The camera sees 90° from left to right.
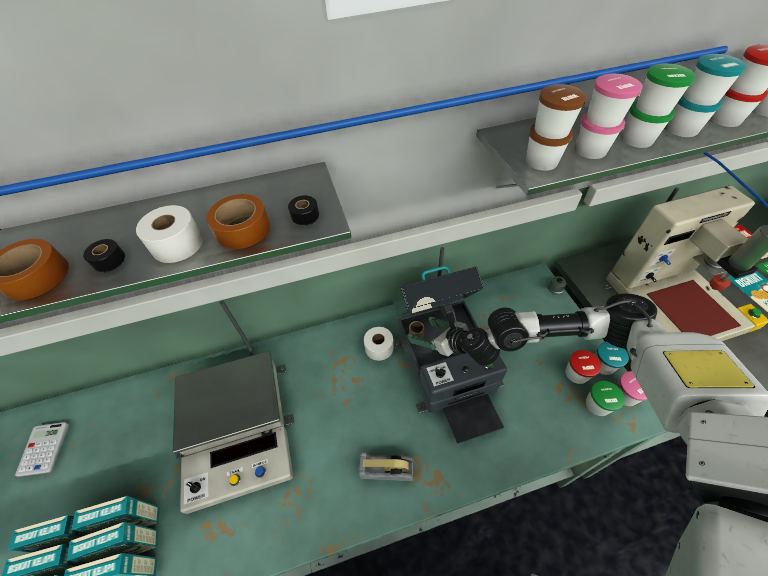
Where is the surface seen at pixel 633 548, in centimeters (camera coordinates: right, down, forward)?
(107.5, 112.2, 166.4)

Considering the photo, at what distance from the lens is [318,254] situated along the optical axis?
1.131m

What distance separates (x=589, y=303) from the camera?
1.438 meters

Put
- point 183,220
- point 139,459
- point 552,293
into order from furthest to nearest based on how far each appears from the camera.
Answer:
1. point 552,293
2. point 139,459
3. point 183,220

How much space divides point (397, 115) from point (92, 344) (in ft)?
3.645

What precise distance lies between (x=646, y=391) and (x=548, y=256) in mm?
857

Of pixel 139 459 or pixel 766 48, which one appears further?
pixel 139 459

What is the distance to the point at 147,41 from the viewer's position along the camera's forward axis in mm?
664

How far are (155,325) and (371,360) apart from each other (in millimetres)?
686

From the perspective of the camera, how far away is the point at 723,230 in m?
1.168

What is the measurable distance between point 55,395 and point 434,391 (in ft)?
4.150

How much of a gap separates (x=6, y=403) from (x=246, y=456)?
85.3 cm

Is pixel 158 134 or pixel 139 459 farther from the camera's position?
pixel 139 459

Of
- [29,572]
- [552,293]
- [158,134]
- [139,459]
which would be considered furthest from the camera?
[552,293]

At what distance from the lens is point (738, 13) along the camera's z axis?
96.9 cm

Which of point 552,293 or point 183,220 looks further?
point 552,293

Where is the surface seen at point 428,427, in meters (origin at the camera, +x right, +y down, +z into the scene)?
(0.135, 0.425, 1.176)

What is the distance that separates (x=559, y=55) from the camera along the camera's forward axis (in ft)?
2.988

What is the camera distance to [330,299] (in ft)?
4.418

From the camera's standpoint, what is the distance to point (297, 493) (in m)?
1.078

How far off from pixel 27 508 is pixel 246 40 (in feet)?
4.454

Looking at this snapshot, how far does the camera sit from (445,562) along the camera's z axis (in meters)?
1.659

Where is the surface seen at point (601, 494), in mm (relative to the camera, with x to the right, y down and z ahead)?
(1010, 959, 1794)
